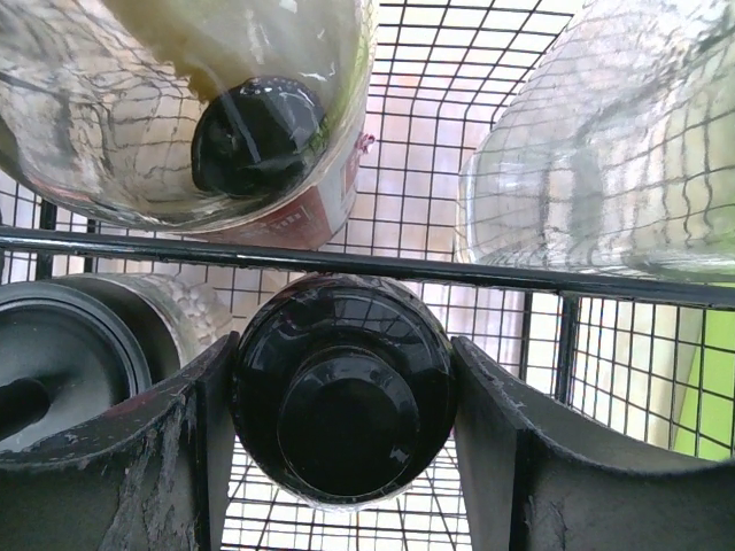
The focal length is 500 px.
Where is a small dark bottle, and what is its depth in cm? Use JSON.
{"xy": [342, 404], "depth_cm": 9.2}
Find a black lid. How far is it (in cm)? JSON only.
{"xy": [35, 330], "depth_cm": 12.4}
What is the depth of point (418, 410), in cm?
9.7
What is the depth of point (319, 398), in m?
0.092
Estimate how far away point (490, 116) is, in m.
0.271
